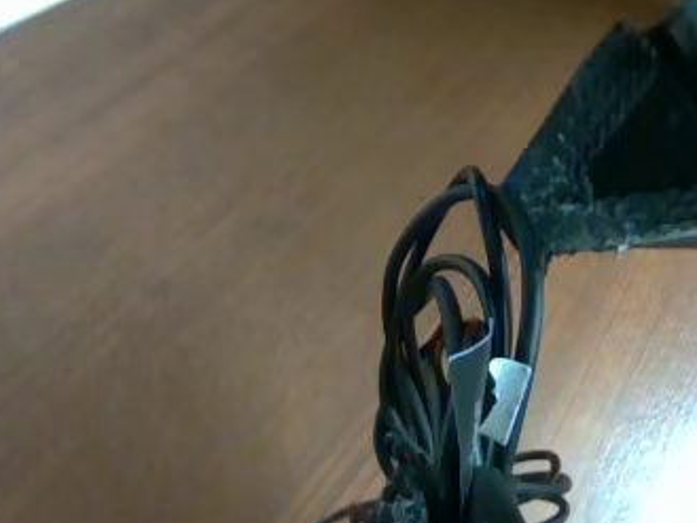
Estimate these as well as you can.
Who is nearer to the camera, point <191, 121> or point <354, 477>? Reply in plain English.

Point <354, 477> is the nearer one.

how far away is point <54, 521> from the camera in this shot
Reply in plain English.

Approximately 0.348 meters.

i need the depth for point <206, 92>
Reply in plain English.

It's roughly 0.545 meters from the lens.

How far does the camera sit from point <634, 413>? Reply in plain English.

0.413 meters.

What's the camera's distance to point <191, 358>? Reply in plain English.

I'd say 0.406 meters.

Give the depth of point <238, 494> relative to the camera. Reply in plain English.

Point <238, 494> sits about 0.362 meters away.

